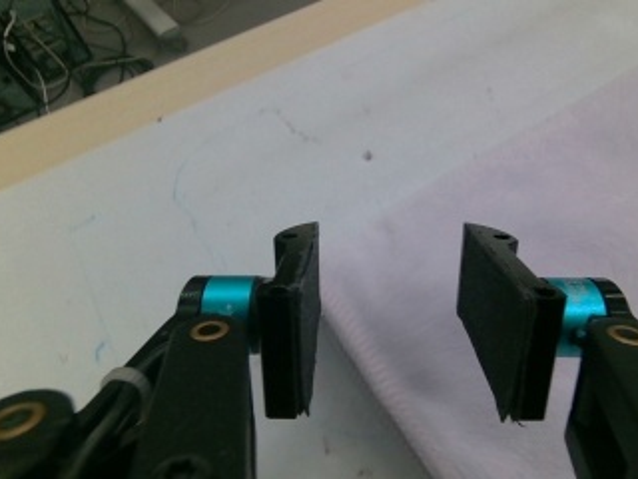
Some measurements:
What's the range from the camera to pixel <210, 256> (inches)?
7.9 in

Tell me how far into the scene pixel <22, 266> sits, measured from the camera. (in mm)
208 mm

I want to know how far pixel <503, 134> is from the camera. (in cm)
21.9 cm

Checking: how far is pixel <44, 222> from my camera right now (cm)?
22.1 cm

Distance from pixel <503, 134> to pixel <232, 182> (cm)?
14.2 cm

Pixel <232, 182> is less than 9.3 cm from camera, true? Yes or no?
no

